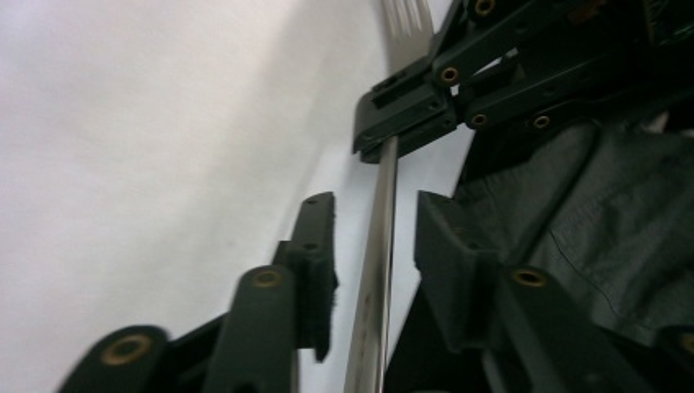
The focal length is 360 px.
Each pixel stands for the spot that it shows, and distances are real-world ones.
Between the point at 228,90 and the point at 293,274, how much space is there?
0.375 feet

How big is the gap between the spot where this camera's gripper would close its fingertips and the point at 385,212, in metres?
0.010

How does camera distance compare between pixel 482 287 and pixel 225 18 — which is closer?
pixel 482 287

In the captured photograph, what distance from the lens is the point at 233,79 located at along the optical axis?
15.9 cm

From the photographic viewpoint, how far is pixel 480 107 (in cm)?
13.0

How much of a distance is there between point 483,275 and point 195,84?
140 millimetres

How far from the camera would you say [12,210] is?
0.431 feet

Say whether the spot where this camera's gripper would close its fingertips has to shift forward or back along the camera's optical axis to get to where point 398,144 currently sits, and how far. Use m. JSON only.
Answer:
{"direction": "forward", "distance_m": 0.019}

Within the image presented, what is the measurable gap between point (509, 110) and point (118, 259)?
0.160 meters

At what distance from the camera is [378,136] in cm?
13.2

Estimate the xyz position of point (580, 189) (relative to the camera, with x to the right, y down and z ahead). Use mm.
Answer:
(173, -6, 263)

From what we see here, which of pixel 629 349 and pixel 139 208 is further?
pixel 139 208

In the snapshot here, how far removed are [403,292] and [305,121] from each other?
0.308ft

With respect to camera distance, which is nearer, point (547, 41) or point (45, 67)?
point (547, 41)

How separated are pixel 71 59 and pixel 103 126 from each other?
1.16 inches

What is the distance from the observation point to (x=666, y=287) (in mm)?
240

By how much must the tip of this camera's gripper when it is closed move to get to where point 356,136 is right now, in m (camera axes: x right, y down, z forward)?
(-0.006, -0.031, 0.023)

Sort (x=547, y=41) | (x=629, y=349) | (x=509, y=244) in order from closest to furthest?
(x=629, y=349) → (x=547, y=41) → (x=509, y=244)

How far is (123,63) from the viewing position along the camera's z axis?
0.147 m

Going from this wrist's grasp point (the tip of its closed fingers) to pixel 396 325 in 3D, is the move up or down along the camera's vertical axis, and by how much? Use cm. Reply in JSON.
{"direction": "down", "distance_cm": 5.4}

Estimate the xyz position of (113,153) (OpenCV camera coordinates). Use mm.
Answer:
(-94, -18, 143)

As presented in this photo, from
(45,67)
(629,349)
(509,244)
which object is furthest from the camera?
(509,244)

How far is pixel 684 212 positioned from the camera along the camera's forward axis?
25.4 cm

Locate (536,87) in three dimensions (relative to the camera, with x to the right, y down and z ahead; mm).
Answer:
(64, -37, 119)

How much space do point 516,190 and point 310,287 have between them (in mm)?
228

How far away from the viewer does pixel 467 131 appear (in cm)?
19.0

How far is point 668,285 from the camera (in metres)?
0.240
